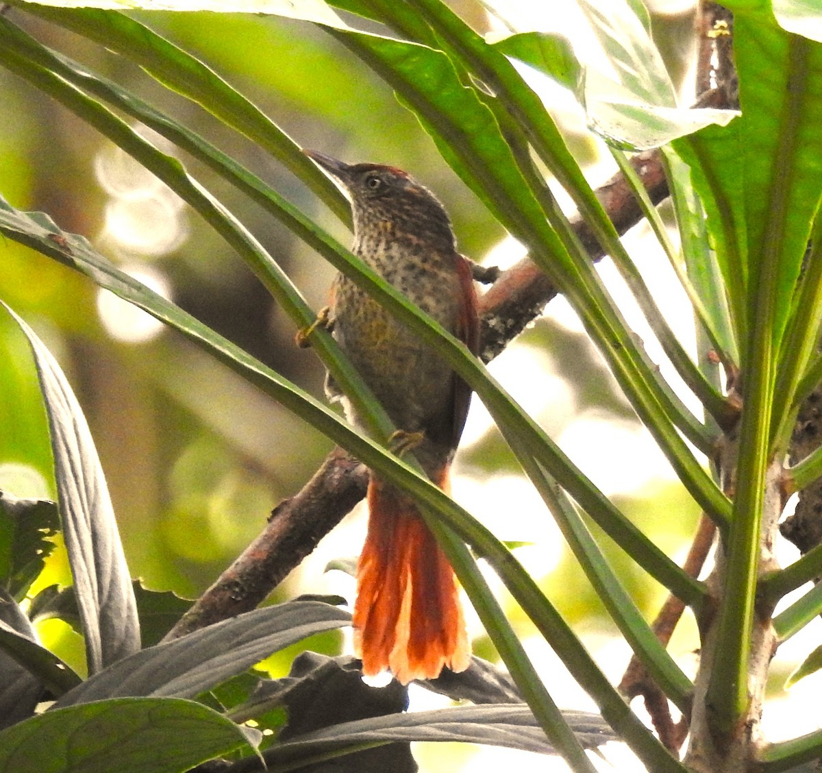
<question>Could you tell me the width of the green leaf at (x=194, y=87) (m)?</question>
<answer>Approximately 0.040 m</answer>
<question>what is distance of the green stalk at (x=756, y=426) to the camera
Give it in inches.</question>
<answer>Approximately 17.7 in</answer>
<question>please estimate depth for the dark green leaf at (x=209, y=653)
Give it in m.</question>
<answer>Approximately 0.490 m</answer>
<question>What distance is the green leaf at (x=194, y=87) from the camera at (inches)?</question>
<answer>Approximately 19.1 in</answer>
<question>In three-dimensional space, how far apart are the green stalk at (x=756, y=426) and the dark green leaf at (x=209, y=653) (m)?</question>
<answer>Approximately 0.179 m</answer>
